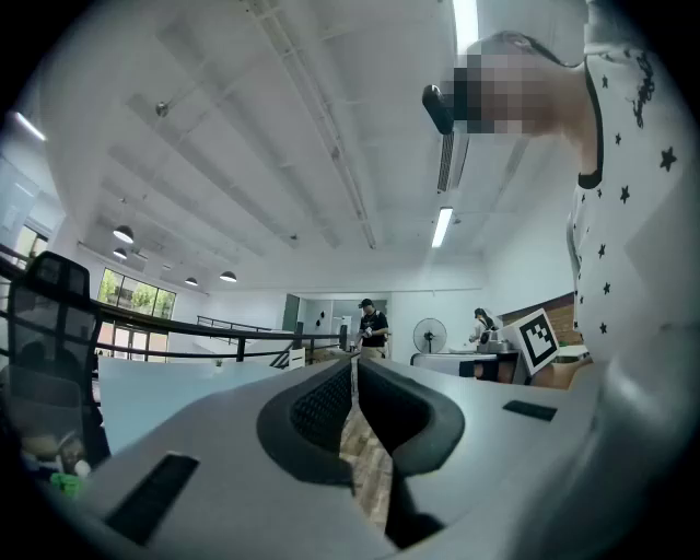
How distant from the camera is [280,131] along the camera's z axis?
1867 mm

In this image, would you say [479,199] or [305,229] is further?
[305,229]

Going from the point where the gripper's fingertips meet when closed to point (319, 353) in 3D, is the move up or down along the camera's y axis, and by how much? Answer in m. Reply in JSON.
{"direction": "down", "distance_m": 1.211}

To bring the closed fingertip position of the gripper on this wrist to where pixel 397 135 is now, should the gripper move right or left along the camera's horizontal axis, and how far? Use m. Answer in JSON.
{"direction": "right", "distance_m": 0.621}

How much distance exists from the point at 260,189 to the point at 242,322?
15.397 ft

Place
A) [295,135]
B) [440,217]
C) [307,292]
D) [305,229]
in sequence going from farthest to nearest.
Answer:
[307,292] > [305,229] > [440,217] > [295,135]

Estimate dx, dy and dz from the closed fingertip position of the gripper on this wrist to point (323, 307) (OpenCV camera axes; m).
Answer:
(-1.105, 1.148, 6.222)

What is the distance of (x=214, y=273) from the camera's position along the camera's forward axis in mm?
6310

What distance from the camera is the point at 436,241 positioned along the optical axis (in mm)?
3084

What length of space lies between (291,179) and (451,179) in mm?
2715

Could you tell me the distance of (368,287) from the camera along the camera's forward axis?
4.49 metres

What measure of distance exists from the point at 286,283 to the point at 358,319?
2.83 meters

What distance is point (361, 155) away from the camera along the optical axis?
2.14 meters

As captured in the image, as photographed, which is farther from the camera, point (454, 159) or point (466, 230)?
point (466, 230)

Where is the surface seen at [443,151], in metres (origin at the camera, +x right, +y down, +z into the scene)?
(0.984, -1.345, 1.378)

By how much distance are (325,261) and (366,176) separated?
307.1cm

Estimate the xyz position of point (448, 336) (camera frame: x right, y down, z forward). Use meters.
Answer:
(2.299, 1.398, 3.449)

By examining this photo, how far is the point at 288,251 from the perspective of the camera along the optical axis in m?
5.66

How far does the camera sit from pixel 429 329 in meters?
3.47

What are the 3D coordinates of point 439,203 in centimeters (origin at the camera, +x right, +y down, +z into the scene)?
(172.2, -144.0, 287.2)

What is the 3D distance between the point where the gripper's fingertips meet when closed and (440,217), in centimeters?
291.3

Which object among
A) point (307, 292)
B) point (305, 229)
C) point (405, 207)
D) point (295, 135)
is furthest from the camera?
point (307, 292)

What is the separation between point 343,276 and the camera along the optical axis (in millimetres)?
4802

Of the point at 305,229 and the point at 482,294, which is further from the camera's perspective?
the point at 305,229

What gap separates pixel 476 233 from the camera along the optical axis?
3365 mm

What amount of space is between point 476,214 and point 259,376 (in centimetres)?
418.7

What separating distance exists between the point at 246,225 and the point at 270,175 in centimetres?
239.7
